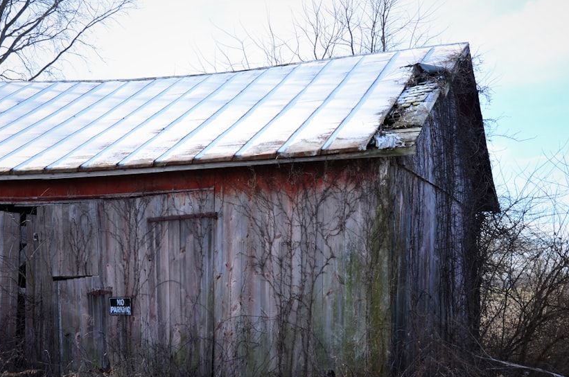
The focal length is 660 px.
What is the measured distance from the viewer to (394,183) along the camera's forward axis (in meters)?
7.26

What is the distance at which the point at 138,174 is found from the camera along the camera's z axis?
27.5 ft

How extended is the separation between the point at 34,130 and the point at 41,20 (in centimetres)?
1501

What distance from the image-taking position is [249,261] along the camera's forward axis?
303 inches

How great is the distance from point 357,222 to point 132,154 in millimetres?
3003

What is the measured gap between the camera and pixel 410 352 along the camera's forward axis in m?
7.40

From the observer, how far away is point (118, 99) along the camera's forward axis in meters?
11.2

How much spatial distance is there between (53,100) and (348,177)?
6762 millimetres

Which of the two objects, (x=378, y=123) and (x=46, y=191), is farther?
(x=46, y=191)

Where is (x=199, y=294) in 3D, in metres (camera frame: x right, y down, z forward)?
(-1.02, 1.28, 7.93)

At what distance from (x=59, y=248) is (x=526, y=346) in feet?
20.2

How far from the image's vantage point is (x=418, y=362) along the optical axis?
6859 millimetres

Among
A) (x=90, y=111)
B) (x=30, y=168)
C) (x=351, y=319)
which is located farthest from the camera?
(x=90, y=111)

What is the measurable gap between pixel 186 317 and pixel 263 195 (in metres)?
1.79

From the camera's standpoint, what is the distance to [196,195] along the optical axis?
8.04 meters

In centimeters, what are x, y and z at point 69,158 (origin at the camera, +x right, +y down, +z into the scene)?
(-280, -39, 857)

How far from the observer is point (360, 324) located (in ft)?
23.3

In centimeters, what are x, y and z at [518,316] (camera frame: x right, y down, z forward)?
(302, 165, 858)

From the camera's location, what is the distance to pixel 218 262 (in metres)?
7.86

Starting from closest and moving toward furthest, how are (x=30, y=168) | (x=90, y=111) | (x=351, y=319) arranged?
(x=351, y=319) < (x=30, y=168) < (x=90, y=111)

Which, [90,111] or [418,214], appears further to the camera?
[90,111]

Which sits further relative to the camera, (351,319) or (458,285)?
(458,285)

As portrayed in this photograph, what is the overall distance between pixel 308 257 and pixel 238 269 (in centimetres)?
90
